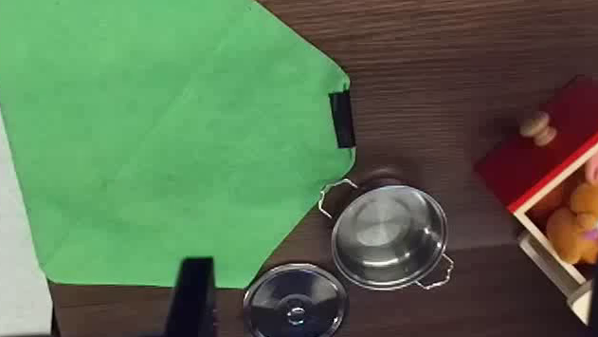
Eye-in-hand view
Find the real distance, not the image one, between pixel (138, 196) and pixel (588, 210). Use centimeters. 33.7 cm
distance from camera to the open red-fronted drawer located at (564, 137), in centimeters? 50.4 cm
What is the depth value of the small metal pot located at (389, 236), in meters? 0.590 m
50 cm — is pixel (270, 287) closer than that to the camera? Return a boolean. False
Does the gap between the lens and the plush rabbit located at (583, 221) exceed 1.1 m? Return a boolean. False
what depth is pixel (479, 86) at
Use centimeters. 55.0 cm
